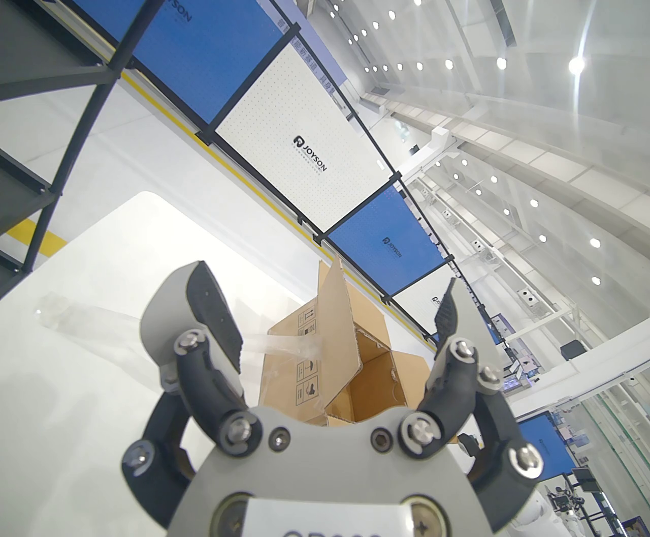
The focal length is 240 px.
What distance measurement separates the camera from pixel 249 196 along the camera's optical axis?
85.32 inches

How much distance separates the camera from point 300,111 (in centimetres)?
204.5

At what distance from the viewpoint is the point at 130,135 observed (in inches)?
56.34

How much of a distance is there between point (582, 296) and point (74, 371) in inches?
321.14

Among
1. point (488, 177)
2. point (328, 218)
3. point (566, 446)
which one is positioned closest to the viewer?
point (328, 218)

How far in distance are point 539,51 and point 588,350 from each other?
5944 millimetres

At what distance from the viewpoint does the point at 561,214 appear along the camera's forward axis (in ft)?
16.626

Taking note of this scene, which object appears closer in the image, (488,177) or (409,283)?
(409,283)

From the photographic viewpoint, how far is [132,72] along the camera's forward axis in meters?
1.791

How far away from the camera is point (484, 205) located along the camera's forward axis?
686.4 cm

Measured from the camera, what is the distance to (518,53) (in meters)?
4.226

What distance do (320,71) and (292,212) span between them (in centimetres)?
129.4

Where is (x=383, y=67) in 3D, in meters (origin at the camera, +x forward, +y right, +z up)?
(6.760, 1.504, 5.825)

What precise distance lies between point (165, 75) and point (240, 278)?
7.386ft

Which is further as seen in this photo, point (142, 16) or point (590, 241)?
point (590, 241)

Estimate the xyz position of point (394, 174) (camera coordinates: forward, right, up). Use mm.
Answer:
(2462, 650, 959)

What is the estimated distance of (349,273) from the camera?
3.091 m

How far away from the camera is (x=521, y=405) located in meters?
4.929

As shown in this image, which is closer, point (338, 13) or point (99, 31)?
point (99, 31)

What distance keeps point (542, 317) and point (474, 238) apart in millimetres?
2547

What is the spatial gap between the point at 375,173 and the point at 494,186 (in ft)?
18.229

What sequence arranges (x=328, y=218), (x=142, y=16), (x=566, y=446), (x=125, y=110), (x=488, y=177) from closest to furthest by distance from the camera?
(x=142, y=16)
(x=125, y=110)
(x=328, y=218)
(x=566, y=446)
(x=488, y=177)

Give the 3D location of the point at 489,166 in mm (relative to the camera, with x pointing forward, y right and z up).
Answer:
(5985, 4014, 2602)
